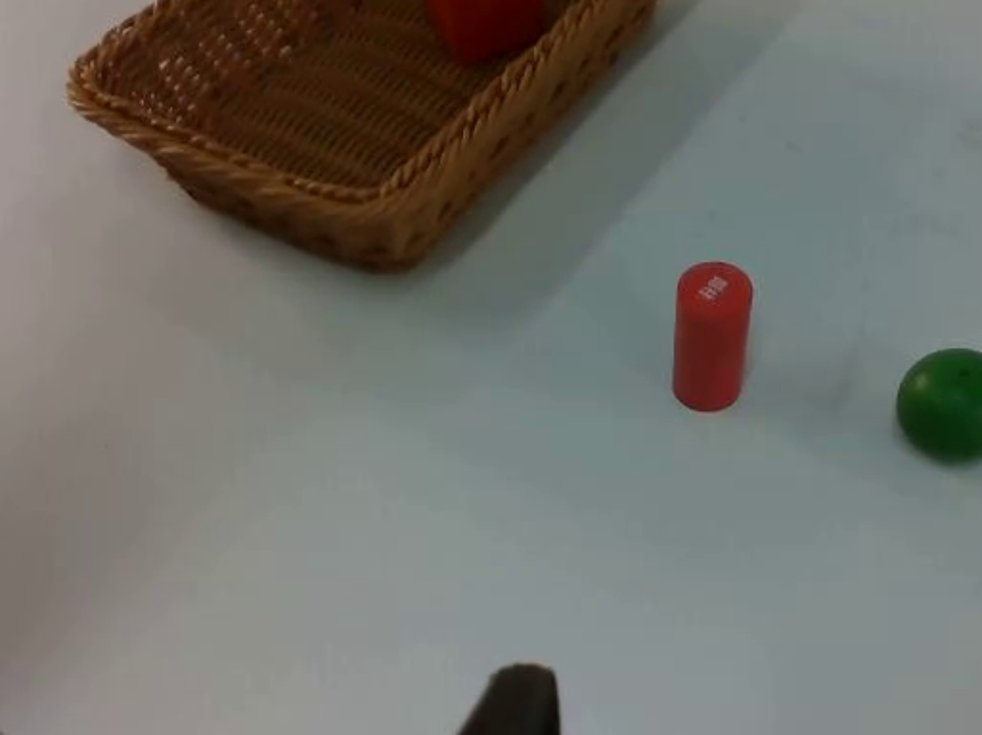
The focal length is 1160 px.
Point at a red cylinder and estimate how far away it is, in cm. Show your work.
Position in the image: (713, 291)
Edges: (675, 333), (747, 340)
Size in pixels = √((747 - 675)² + (340 - 333)²) = 72 px
Actual size ≈ 2.8 cm
Distance from the camera = focal length × actual size / size in pixels = 1160 × 2.8 / 72 = 45.1 cm
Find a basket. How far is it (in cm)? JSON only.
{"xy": [291, 83], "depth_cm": 58.9}
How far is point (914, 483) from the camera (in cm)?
45.1
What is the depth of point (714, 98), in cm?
59.1
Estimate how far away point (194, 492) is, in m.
0.461
